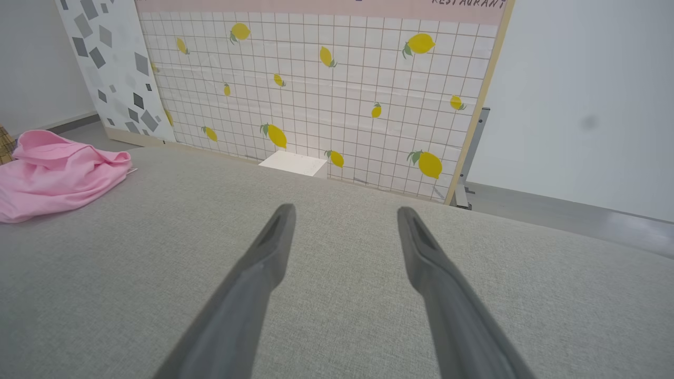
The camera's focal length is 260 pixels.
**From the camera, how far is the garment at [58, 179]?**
around 34.1 cm

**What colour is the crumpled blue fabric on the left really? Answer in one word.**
Pink

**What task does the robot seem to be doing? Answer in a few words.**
Possibly handling or folding cloth

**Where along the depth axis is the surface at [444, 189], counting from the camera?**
around 89.0 cm

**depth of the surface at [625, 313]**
around 25.1 cm

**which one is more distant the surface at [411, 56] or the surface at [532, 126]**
the surface at [532, 126]

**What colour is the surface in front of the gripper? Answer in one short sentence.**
The surface is grey.

